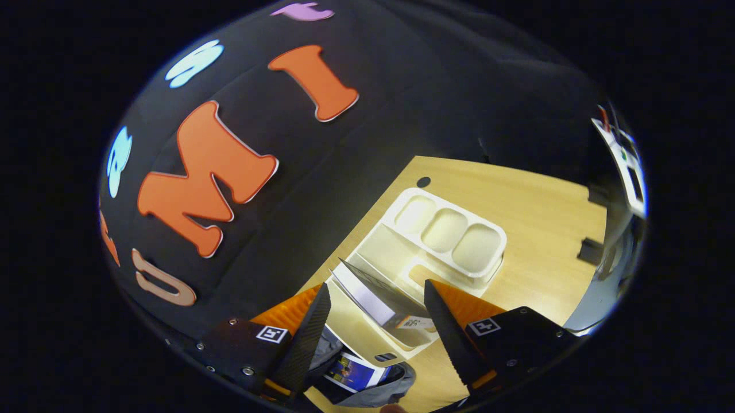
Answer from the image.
is the shelved book at (374, 299) closer than 110 millimeters to the camera
Yes or no? no
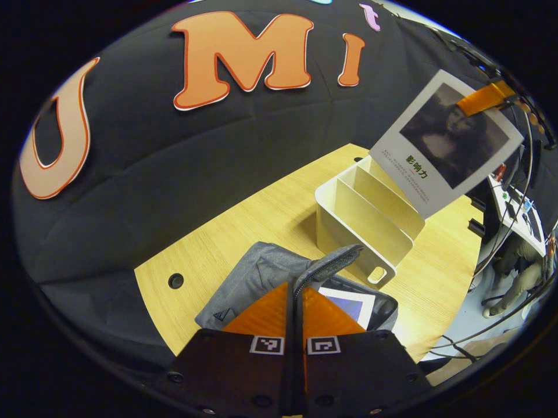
is the bookshelf at (366, 220) closer than 300 millimeters to the camera
Yes or no? no
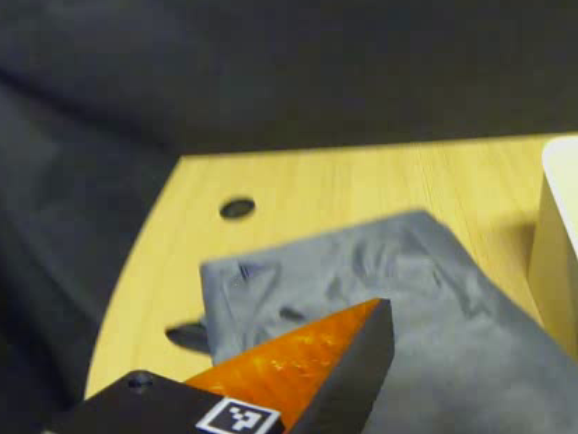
is the wooden table at (332, 181) closer than 1100 millimeters to the camera
Yes or no? yes
